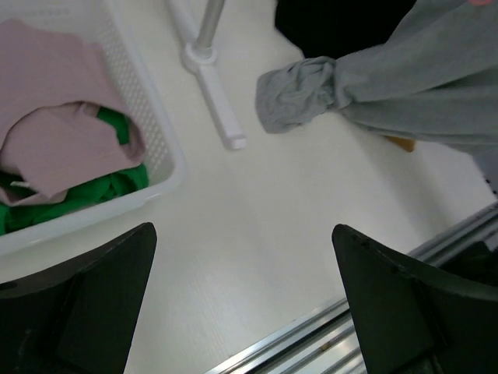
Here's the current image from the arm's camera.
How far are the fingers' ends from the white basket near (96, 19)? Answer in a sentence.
The straight-line distance between the gripper tips and the white basket is 43.2cm.
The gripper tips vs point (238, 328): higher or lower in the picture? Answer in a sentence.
In the picture, the gripper tips appear higher than point (238, 328).
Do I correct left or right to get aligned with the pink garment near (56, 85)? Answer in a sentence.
To line up with the pink garment near (56, 85), the gripper must shift left.
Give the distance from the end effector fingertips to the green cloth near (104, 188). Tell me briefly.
Distance from the fingertips to the green cloth: 27.7cm.
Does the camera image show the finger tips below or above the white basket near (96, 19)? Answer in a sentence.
In the camera image, the finger tips are below the white basket near (96, 19).
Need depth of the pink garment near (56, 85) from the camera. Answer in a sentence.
The camera is separated from the pink garment near (56, 85) by 34.6cm.
